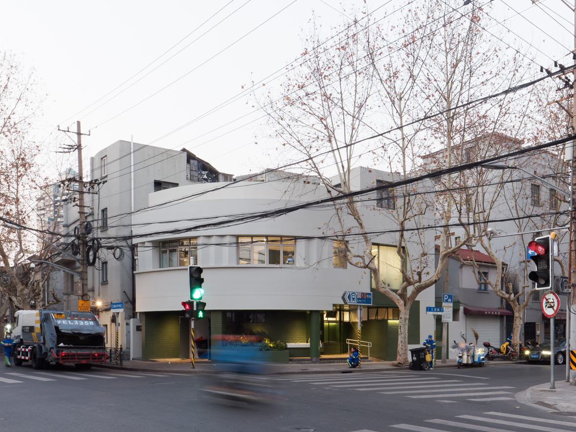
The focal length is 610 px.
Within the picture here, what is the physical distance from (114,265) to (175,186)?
6230 mm

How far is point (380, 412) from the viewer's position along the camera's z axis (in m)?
13.1

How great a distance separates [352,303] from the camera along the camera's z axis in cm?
2933

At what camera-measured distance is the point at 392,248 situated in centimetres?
3486

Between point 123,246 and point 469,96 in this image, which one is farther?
point 123,246

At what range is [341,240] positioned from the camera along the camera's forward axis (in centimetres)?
3093

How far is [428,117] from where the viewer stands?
14.0 m

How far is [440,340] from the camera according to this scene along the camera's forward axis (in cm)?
3659

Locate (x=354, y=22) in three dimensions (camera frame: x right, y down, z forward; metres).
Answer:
(2.43, -7.11, 22.47)

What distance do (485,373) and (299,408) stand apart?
14.7 m

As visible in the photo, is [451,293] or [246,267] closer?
[246,267]

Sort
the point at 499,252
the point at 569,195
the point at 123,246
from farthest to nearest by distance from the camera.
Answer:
the point at 499,252 → the point at 123,246 → the point at 569,195

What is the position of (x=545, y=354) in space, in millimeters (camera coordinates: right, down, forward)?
(13979, 7491, 32648)

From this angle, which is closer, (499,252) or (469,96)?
(469,96)

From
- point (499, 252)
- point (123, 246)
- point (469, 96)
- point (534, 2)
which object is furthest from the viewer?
point (499, 252)

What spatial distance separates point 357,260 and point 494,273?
1370 centimetres

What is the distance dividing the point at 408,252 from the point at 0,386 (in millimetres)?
21362

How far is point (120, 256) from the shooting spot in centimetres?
3239

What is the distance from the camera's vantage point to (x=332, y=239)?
97.3 ft

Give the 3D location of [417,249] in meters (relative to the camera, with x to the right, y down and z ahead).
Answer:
(7.60, 1.99, 35.62)

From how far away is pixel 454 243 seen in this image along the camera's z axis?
43.5 metres

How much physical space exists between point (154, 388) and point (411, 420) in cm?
884

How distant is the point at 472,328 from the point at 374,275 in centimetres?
1313
